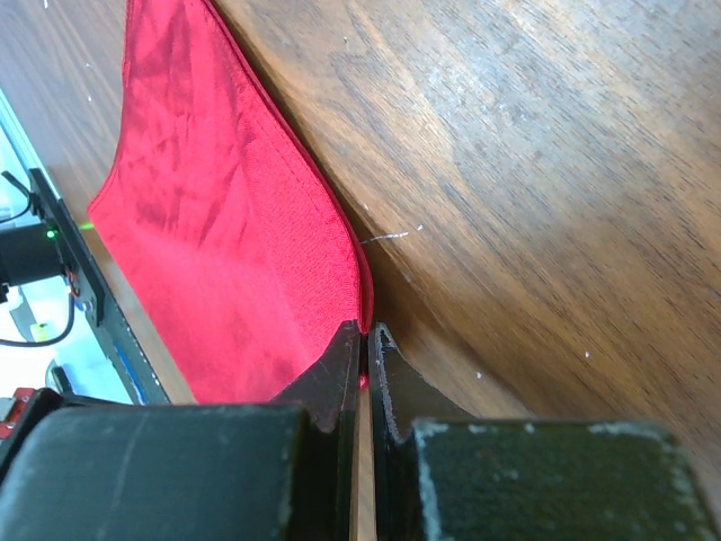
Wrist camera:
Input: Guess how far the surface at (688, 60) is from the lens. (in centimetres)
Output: 8.6 cm.
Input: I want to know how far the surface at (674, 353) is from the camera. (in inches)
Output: 4.1 in.
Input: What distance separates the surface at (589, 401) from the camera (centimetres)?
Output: 12.1 cm.
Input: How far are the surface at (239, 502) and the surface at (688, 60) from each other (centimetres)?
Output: 10.8 cm.
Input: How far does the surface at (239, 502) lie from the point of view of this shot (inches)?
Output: 1.2 in.
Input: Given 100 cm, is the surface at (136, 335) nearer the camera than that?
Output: Yes.
